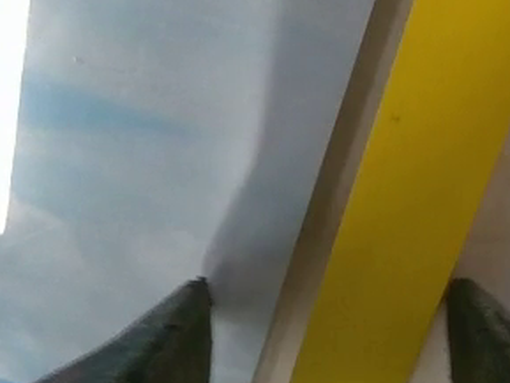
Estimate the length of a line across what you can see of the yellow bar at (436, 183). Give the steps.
Real size ≈ 2.0 cm
Edge pixels: (363, 159), (478, 197)
Apparent size = sqrt((478 - 363)^2 + (197 - 159)^2) = 121 px
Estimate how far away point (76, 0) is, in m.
0.140
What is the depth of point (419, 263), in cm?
12.7
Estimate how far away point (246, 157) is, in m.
0.147
